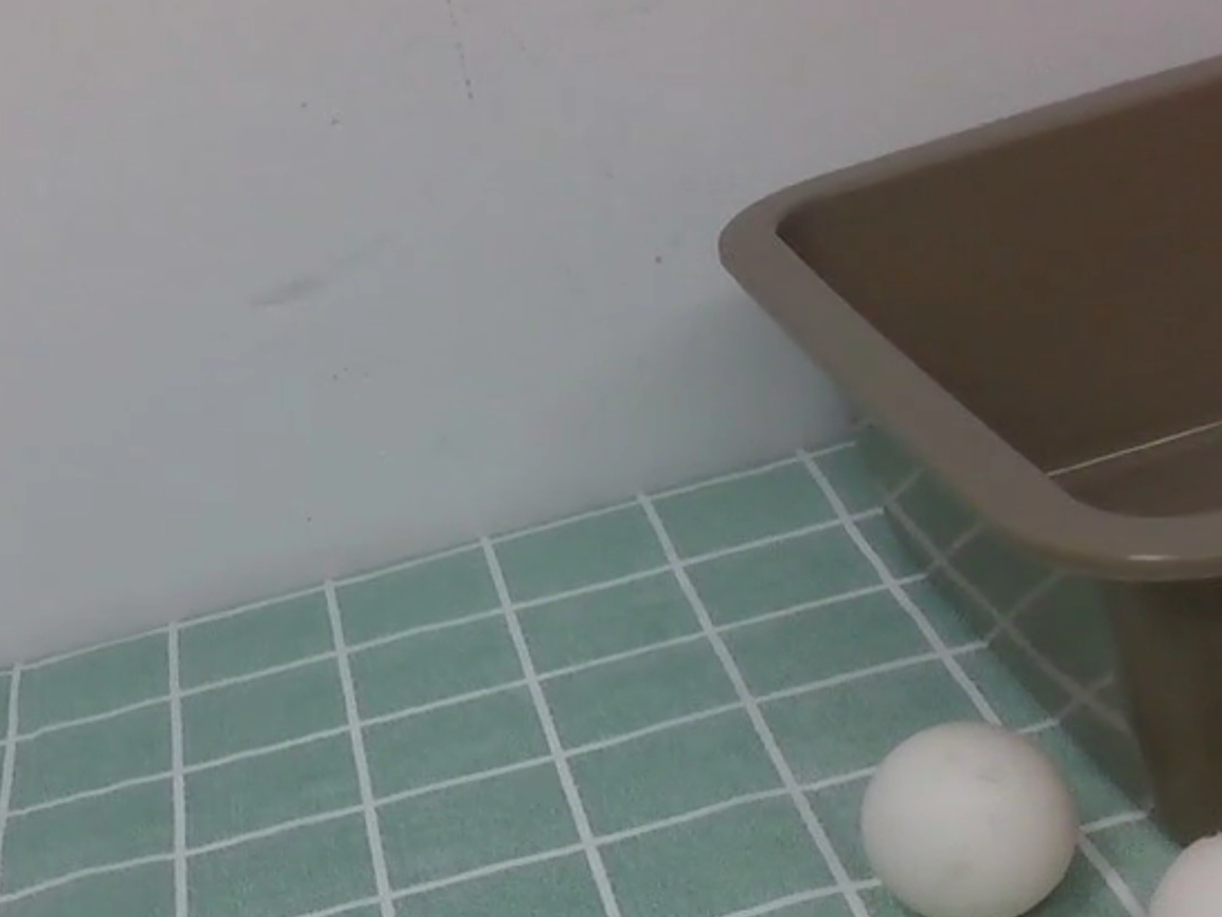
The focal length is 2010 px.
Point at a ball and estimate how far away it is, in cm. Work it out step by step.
Position in the image: (968, 822)
Opposite edges: (893, 750), (1043, 900)
Size in the image = sqrt((1043 - 893)**2 + (900 - 750)**2) = 212 px
Actual size ~ 4.0 cm
Depth = focal length * actual size / size in the image = 2010 * 4.0 / 212 = 37.9 cm
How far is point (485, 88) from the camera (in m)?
0.54
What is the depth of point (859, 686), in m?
0.48
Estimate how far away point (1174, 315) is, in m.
0.53
